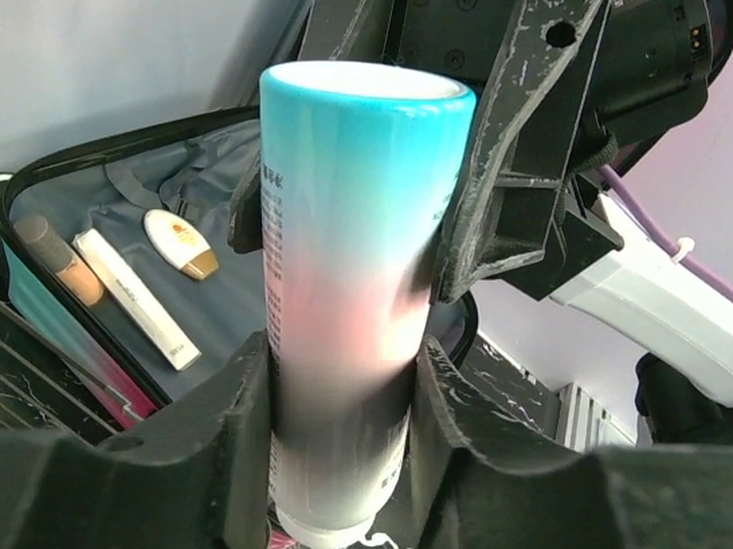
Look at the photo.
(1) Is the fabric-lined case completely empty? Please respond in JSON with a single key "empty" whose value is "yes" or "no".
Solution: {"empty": "no"}
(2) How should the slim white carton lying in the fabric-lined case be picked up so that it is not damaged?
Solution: It should be gripped gently across its narrow sides so that the carton is not crushed.
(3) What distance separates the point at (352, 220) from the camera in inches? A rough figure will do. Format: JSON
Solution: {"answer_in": 4}
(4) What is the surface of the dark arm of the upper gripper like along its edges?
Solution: Its edges are scuffed and scratched, with pale worn marks showing.
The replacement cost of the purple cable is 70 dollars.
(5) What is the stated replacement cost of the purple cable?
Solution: 70 dollars
